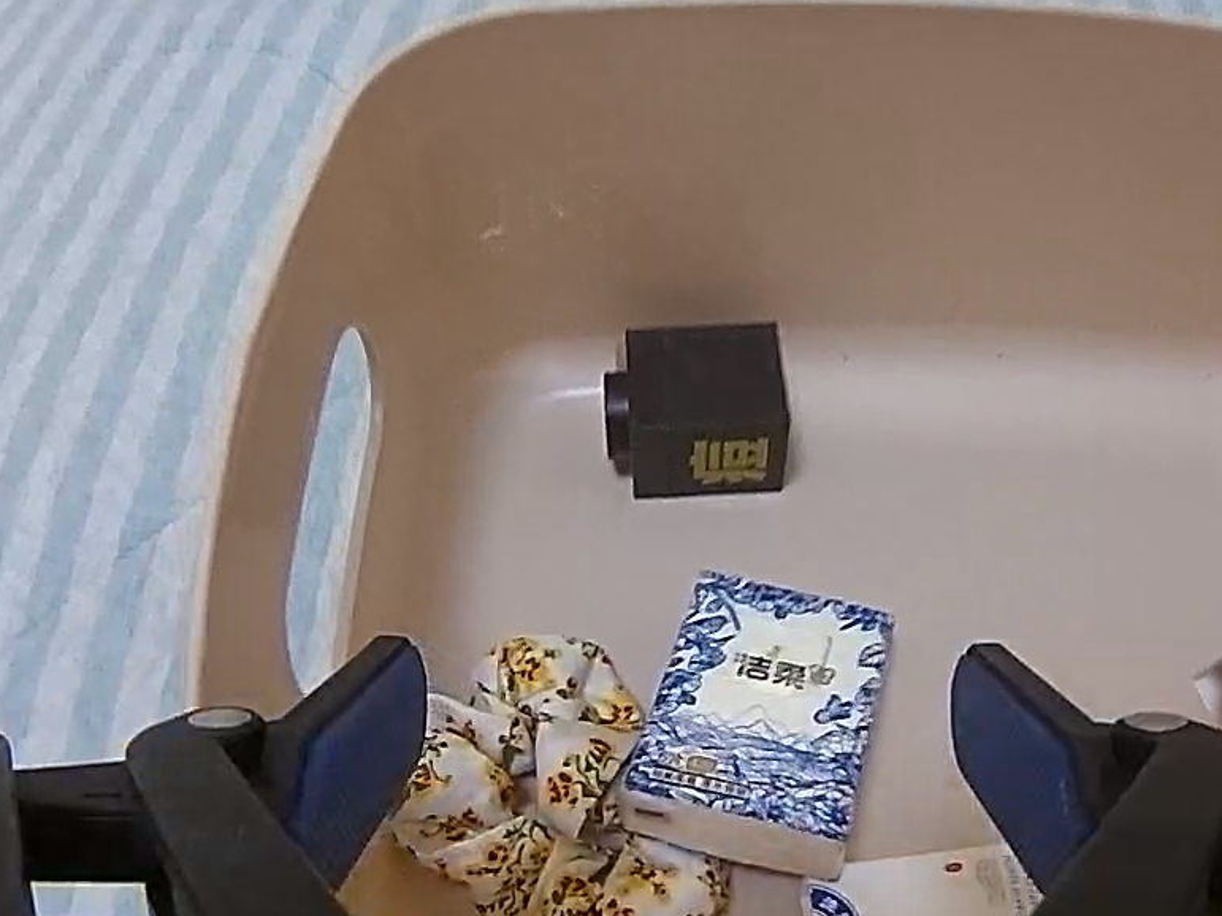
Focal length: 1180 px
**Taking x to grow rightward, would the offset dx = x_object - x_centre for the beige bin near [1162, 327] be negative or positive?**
positive

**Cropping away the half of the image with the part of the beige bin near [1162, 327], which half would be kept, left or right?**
left

